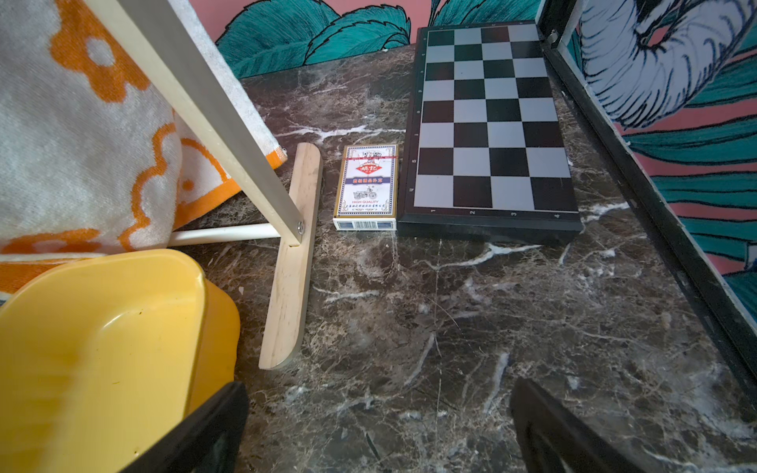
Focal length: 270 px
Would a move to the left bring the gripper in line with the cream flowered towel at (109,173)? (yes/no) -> Yes.
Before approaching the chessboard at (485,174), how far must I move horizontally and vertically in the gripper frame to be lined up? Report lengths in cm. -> Right by 9.5 cm, up by 3.4 cm.
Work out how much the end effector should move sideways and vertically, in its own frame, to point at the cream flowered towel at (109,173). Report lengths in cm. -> Left by 18.0 cm, up by 4.8 cm.
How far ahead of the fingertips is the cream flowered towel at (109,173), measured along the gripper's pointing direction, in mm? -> 114 mm.
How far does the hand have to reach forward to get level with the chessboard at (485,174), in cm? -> 17.2 cm.
